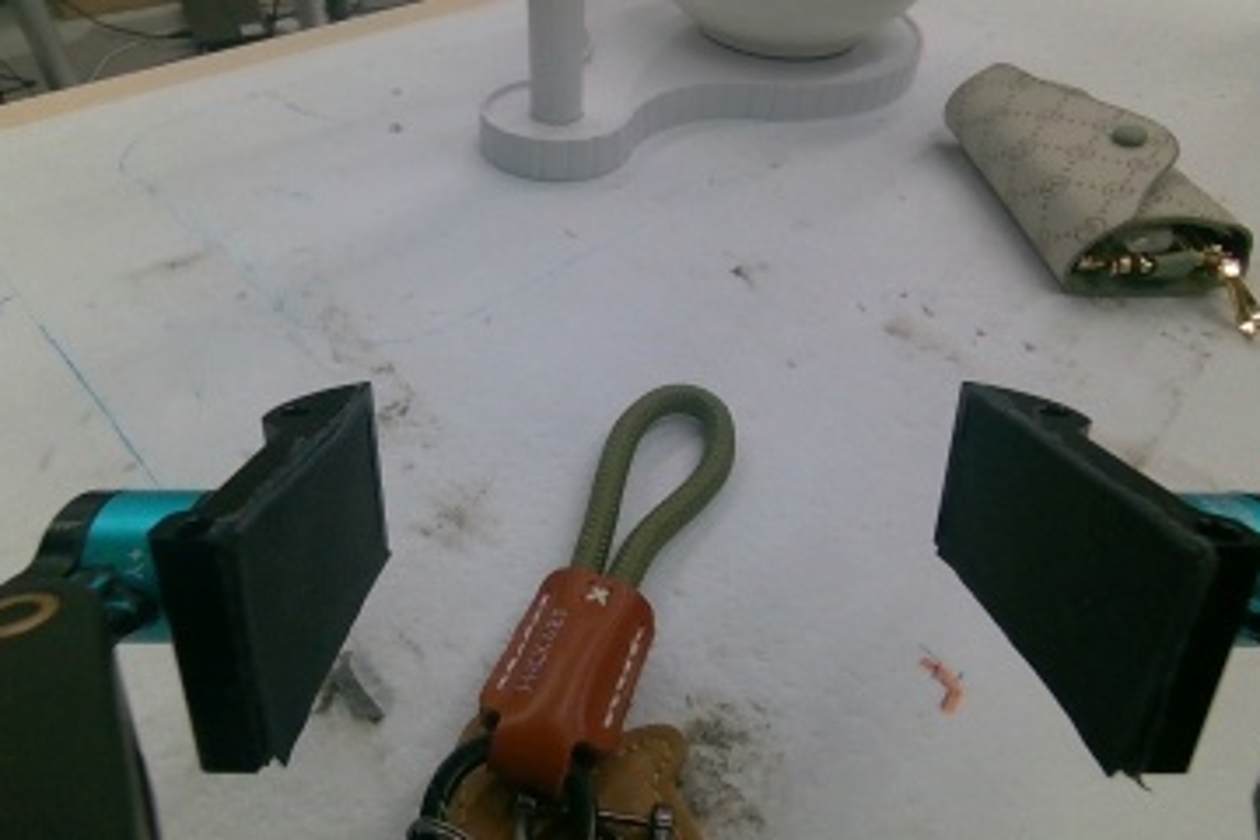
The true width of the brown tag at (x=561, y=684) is 24 mm.
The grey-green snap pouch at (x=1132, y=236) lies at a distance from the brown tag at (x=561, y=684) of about 224 mm.
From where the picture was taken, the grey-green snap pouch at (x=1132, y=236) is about 232 mm away.
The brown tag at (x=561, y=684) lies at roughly 128 mm from the camera.
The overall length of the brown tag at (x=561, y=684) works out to 39 mm.
